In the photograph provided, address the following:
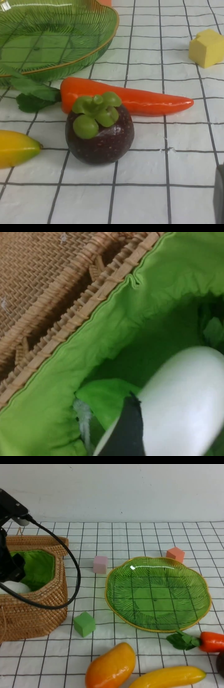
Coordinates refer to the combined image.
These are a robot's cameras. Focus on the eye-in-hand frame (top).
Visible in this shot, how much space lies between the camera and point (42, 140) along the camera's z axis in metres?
0.313

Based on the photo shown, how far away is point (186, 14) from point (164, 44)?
119mm

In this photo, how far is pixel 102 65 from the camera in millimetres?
416

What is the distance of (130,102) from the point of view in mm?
314

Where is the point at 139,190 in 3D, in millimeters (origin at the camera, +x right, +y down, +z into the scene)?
(25, 72, 257)

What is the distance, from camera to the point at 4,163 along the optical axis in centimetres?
28.1

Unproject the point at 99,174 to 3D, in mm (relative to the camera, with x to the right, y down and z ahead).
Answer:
(-11, 60, 274)

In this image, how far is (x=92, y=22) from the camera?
19.26 inches

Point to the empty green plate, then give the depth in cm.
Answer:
[27, 40], 47.9 cm

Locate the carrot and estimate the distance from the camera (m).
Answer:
(127, 98), 0.315 m

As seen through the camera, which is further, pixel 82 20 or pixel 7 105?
pixel 82 20

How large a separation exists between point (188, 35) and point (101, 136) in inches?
11.69

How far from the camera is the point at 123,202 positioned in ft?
0.819

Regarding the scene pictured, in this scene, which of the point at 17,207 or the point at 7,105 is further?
the point at 7,105

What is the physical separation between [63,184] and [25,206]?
36 mm

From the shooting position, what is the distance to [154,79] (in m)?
0.382

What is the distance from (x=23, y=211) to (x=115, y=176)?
0.277 feet

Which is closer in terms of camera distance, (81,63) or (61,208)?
(61,208)

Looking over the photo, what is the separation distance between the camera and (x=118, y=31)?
48.8 cm
